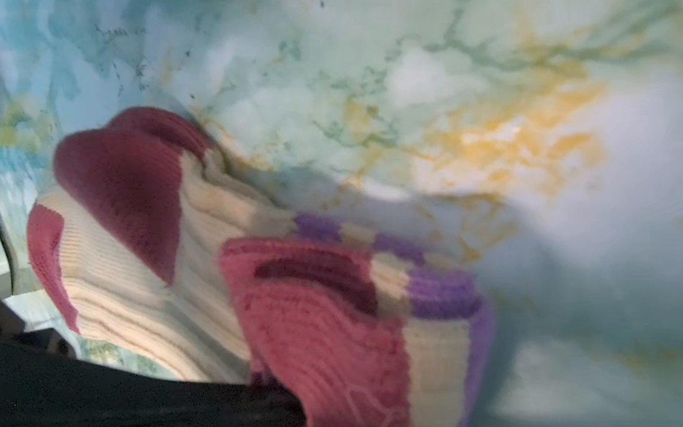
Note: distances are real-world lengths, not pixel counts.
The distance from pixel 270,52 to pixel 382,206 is 4.7 cm.
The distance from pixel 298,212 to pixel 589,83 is 6.5 cm.
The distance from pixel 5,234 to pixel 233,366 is 40.3 cm.
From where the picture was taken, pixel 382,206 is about 9.0 cm away.
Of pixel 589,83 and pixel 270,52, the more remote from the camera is pixel 270,52.
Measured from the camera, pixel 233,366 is 12.4 cm away.
